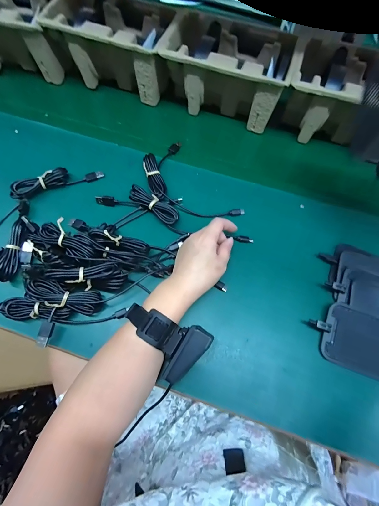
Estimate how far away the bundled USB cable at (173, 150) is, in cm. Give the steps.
Endpoints: (144, 156), (243, 214)
Physical size ≈ 19.5 cm
Apparent size = √((243 - 144)² + (214 - 156)²) = 115 px
Focal length ≈ 240 px
Distance from the camera = focal length · physical size / apparent size = 240 · 19.5 / 115 = 40.7 cm
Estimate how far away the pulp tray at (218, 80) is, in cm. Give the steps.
Endpoints: (158, 53), (289, 85)
Physical size ≈ 26.5 cm
Apparent size = √((289 - 158)² + (85 - 53)²) = 135 px
Distance from the camera = focal length · physical size / apparent size = 240 · 26.5 / 135 = 47.1 cm
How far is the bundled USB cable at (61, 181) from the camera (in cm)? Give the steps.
Endpoints: (10, 196), (101, 172)
Physical size ≈ 15.6 cm
Apparent size = √((101 - 10)² + (196 - 172)²) = 94 px
Distance from the camera = focal length · physical size / apparent size = 240 · 15.6 / 94 = 39.8 cm
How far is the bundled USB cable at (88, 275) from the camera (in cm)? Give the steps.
Endpoints: (44, 272), (127, 277)
Physical size ≈ 11.0 cm
Apparent size = √((127 - 44)² + (277 - 272)²) = 83 px
Distance from the camera = focal length · physical size / apparent size = 240 · 11.0 / 83 = 31.8 cm
